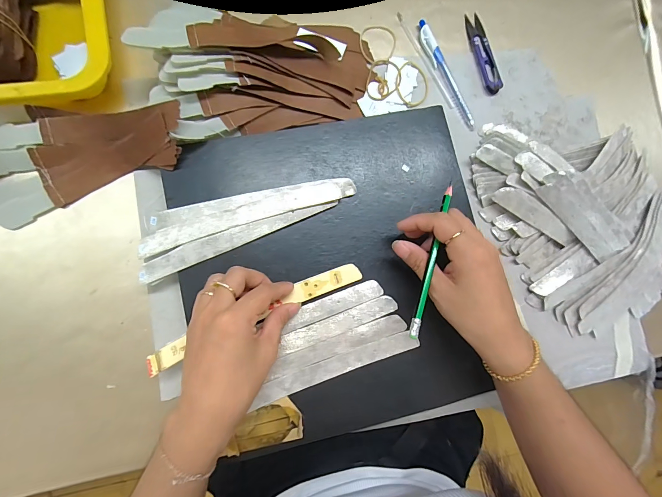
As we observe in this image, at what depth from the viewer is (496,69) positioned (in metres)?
0.370

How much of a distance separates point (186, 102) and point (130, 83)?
8.5 cm

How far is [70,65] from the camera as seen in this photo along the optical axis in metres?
0.321

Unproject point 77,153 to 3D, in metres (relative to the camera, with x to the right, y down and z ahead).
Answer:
(-0.249, -0.093, 0.312)

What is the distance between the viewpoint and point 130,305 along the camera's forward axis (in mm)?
316

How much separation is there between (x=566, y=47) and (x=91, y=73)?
1.738 ft

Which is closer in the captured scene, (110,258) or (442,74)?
(110,258)

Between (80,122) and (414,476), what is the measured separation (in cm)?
47.5

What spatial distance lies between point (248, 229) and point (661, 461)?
1.850 m

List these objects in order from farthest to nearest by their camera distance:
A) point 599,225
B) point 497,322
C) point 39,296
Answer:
point 599,225, point 39,296, point 497,322

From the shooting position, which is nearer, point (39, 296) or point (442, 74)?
point (39, 296)

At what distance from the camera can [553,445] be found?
266 mm

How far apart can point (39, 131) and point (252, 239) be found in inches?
9.04

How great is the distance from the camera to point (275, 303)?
30.2 cm

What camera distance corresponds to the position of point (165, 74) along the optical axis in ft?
0.966

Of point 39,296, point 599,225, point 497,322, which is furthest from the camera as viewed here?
point 599,225

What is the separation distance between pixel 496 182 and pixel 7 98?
480 millimetres

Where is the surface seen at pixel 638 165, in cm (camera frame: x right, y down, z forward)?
(35.1, -9.4, 36.2)

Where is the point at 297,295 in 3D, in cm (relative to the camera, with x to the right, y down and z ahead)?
(-3.2, 4.5, 30.4)

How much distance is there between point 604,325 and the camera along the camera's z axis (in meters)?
0.356

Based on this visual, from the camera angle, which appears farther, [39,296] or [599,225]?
[599,225]

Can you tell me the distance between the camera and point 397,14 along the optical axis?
370 mm

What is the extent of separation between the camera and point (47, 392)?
30.5 centimetres
